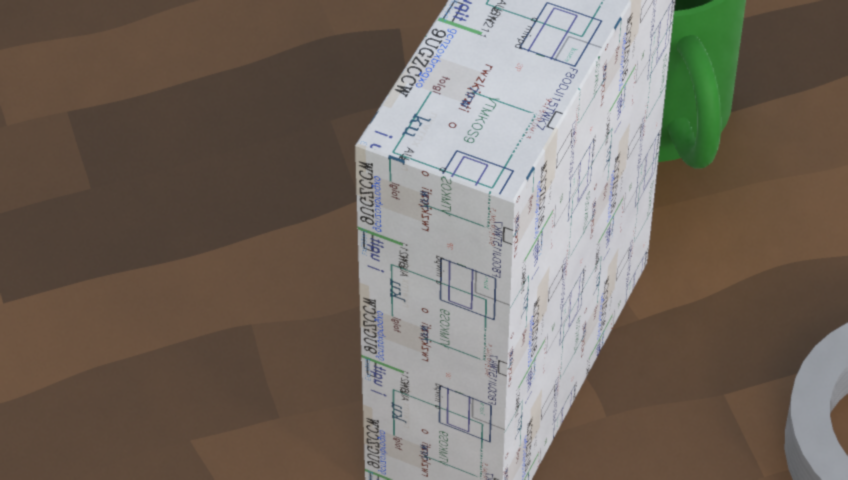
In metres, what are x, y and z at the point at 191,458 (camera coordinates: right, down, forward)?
(-0.094, 0.088, 1.074)

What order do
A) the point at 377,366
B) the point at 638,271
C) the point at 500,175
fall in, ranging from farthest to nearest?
1. the point at 638,271
2. the point at 377,366
3. the point at 500,175

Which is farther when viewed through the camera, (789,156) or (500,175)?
(789,156)

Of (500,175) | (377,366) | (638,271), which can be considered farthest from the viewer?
(638,271)

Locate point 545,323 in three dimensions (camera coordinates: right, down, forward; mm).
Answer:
(45, 31, 993)

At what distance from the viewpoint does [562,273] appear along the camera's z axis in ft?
3.25

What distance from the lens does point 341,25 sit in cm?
122.3

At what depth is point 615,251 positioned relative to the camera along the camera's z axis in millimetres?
1067

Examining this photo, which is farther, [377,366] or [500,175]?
[377,366]

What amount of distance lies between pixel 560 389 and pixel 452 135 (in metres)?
0.19

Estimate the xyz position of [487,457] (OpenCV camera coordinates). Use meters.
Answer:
(0.024, 0.082, 1.010)

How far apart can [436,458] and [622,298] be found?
130 mm

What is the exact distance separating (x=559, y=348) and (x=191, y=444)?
15.9 centimetres

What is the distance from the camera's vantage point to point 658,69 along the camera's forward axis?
1.02 meters

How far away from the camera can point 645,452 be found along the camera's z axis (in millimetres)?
1076

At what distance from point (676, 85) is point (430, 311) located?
226mm

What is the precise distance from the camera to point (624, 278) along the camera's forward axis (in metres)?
1.10

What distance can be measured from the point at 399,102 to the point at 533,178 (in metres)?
0.05

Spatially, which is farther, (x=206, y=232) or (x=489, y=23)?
(x=206, y=232)

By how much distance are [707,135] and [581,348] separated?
10.9cm

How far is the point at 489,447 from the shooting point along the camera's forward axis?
100.4 cm

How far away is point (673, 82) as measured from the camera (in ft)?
3.71

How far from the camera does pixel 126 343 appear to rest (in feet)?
3.64
